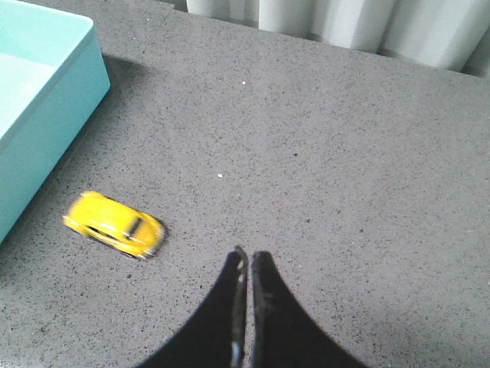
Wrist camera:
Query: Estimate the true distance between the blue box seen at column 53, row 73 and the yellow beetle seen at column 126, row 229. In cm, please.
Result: 18.6 cm
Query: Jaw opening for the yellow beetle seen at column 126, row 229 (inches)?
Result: 1.8 in
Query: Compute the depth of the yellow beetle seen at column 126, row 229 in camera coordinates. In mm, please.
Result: 384 mm
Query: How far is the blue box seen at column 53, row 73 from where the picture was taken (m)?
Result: 0.405 m
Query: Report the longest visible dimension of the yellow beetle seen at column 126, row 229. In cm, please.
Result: 10.2 cm
